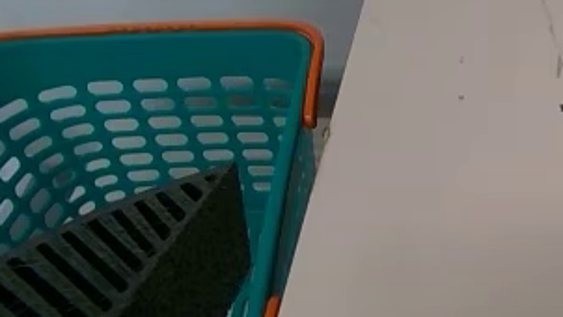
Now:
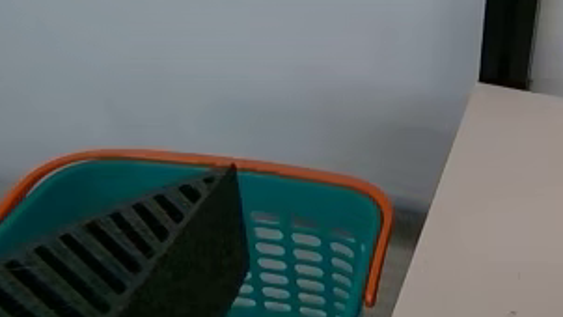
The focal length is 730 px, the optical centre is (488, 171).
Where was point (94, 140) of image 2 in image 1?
hidden
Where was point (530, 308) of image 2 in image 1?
[479, 90]
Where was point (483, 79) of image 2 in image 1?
out of view
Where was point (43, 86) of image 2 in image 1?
out of view
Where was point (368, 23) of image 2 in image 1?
out of view
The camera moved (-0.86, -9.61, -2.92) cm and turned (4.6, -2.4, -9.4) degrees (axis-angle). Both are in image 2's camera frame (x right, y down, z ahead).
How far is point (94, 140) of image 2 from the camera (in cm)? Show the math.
Match in image 1: hidden, so can't triangulate
Estimated depth ≈ 80.3 cm
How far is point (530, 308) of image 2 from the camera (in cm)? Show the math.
Match in image 1: (479, 90)
Lens distortion: small
With the camera's turn undone = (479, 90) rotated by (-4.6, 2.4, 9.4) degrees = (518, 151)
Disparity in y = 151 − 308 = -157 px
Pixels from centre = 151 − 171 = -20 px
Depth = (focal length × move down − pixels from centre × move ahead) ÷ disparity = (730 × (-9.61) − (-20) × (-2.92)) ÷ (-157) = (-7015.3 − 58.4) ÷ (-157) = -7073.7 ÷ (-157) = 45.1 cm
